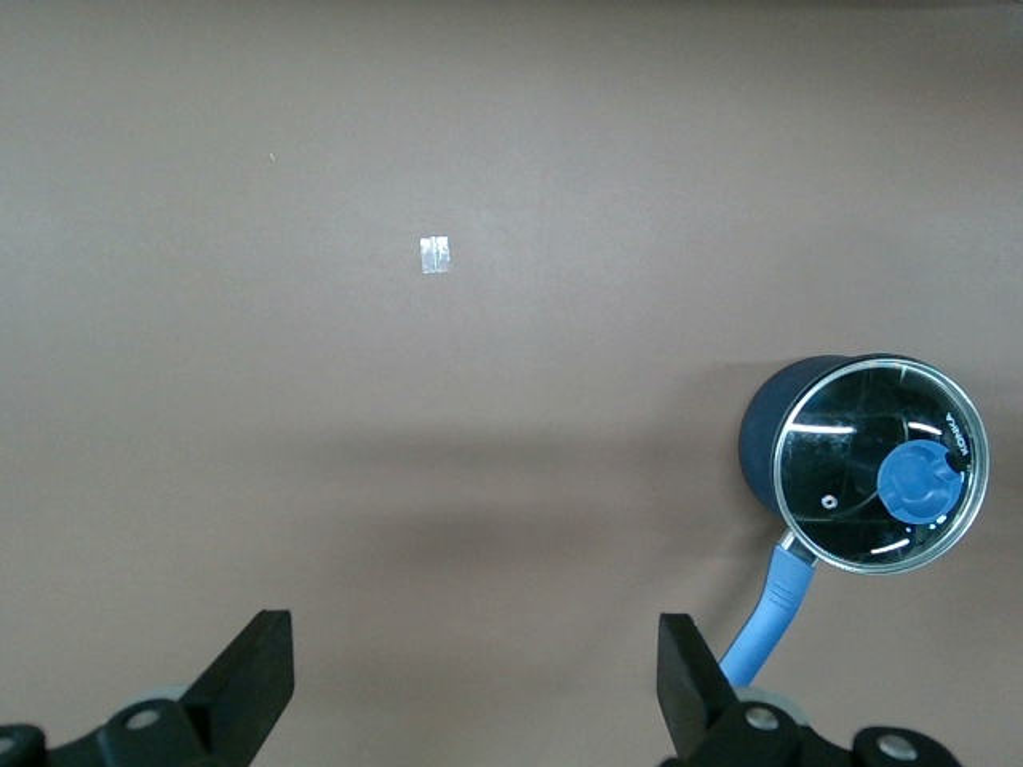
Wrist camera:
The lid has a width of 17 cm.
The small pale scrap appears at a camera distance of 54 cm.
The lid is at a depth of 47 cm.
